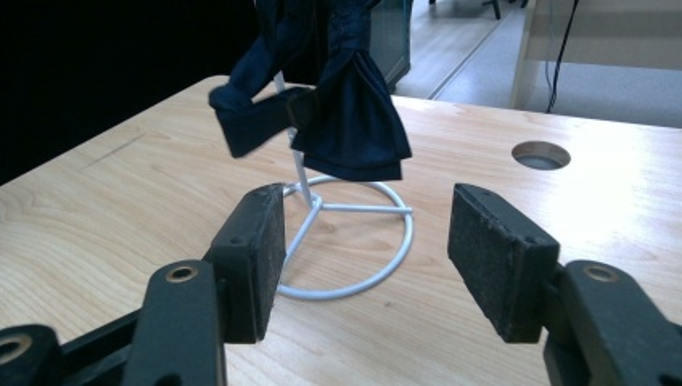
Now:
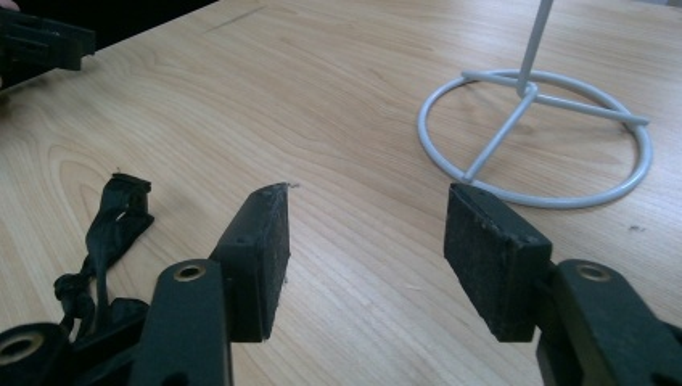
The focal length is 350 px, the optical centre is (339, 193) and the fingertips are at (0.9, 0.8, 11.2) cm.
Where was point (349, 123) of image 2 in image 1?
[193, 243]
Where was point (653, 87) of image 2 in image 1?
[428, 176]
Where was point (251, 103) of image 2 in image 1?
[114, 236]
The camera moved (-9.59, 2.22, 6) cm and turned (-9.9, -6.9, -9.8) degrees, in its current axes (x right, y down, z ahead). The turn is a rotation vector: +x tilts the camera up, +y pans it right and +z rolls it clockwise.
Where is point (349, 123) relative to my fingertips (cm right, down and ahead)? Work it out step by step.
In image 1: (193, 243)
Lens distortion: small
With the camera's turn undone = (193, 243) rotated by (9.9, 6.9, 9.8) degrees = (240, 161)
Disparity in x = 240 - 349 = -109 px
Pixels from centre = 240 - 339 = -99 px
Depth = (focal length * move right - pixels from centre * move ahead) / disparity = (350 * (-9.59) - (-99) * 6) / (-109) = (-3356.5 - (-594)) / (-109) = -2762.5 / (-109) = 25.3 cm
Right of the camera = (x - centre x) * depth / focal length = (349 - 339) * 25.3 / 350 = 0.7 cm
Down from the camera = (y - centre y) * depth / focal length = (123 - 193) * 25.3 / 350 = -5.1 cm
From the fingertips = (right, down, depth) - fingertips = (0.7, -5.1, 25.3) - (0.9, 0.8, 11.2) = (-0.2, -5.9, 14.1) cm
Between the fingers? no
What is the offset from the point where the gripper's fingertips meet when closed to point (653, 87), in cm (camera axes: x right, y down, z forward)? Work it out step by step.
In image 1: (428, 176)
Lens distortion: small
With the camera's turn undone = (428, 176) rotated by (9.9, 6.9, 9.8) degrees = (484, 133)
Disparity in x = 484 - 653 = -169 px
Pixels from centre = 484 - 339 = 145 px
Depth = (focal length * move right - pixels from centre * move ahead) / disparity = (350 * (-9.59) - 145 * 6) / (-169) = (-3356.5 - 870) / (-169) = -4226.5 / (-169) = 25.0 cm
Right of the camera: about 22.7 cm
Down from the camera: about -7.6 cm
From the fingertips = (right, down, depth) - fingertips = (22.7, -7.6, 25.0) - (0.9, 0.8, 11.2) = (21.8, -8.4, 13.8) cm
Between the fingers? no
